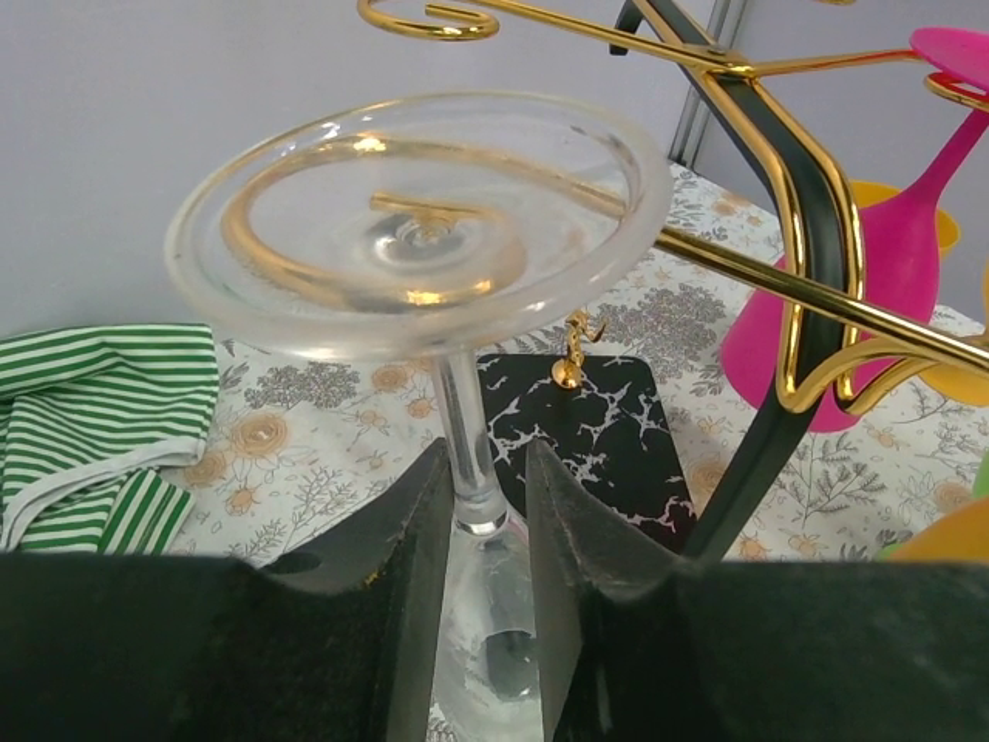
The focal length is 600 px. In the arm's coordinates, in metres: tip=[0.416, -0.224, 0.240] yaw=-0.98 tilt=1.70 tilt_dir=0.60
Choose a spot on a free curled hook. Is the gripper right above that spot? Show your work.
Free curled hook: at (479, 23)
Where the gripper would land: (483, 454)
Offset right in the picture: about -0.007 m
Offset up in the picture: about 0.131 m
Picture right, in the arm's axes = (cos(yaw), sin(yaw)) = (cos(-0.98), sin(-0.98)) = (0.557, -0.830)
Picture up, in the arm's axes = (-sin(yaw), cos(yaw)) = (0.830, 0.557)
Move = offset right * picture right + offset up * picture up = -0.007 * (0.557, -0.830) + 0.131 * (0.830, 0.557) = (0.105, 0.079) m
Target = tip + move = (0.416, -0.224) + (0.105, 0.079) = (0.521, -0.145) m
Distance to move = sqrt(0.105^2 + 0.079^2) = 0.131 m
Lined up (within 0.02 m)? 0.131 >= 0.02, so no
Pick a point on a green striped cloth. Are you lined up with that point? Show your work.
Green striped cloth: at (104, 405)
Where the gripper would land: (483, 454)
Offset right in the picture: about -0.255 m
Offset up in the picture: about 0.200 m
Picture right, in the arm's axes = (cos(yaw), sin(yaw)) = (cos(-0.98), sin(-0.98)) = (0.557, -0.830)
Picture up, in the arm's axes = (-sin(yaw), cos(yaw)) = (0.830, 0.557)
Move = offset right * picture right + offset up * picture up = -0.255 * (0.557, -0.830) + 0.200 * (0.830, 0.557) = (0.024, 0.323) m
Target = tip + move = (0.416, -0.224) + (0.024, 0.323) = (0.440, 0.099) m
Distance to move = sqrt(0.024^2 + 0.323^2) = 0.324 m
Lined up (within 0.02 m)? 0.324 >= 0.02, so no
